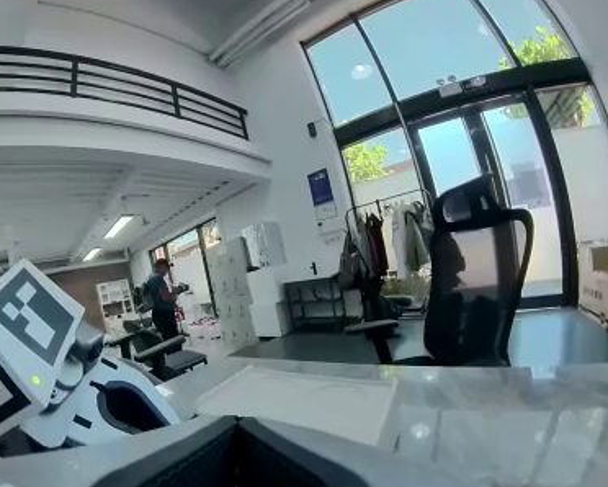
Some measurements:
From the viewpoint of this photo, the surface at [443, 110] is 2.9 metres away.
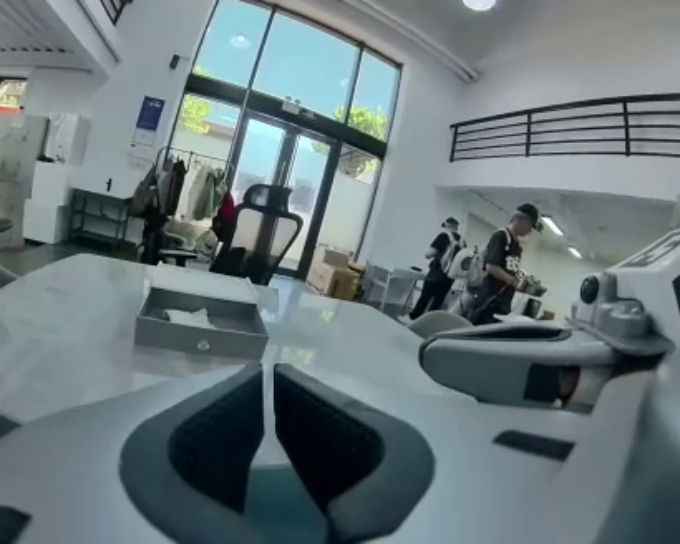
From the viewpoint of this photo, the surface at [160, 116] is 2.3 metres away.
